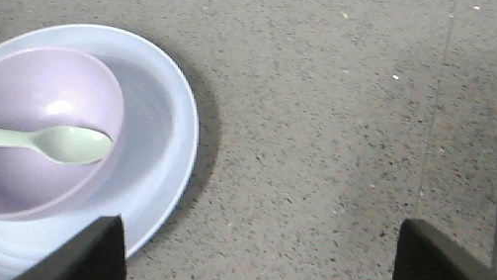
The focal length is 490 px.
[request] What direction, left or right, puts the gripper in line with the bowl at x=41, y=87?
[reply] left
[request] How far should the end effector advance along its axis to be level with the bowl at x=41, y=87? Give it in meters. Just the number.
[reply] 0.273
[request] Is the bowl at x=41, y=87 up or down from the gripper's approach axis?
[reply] down
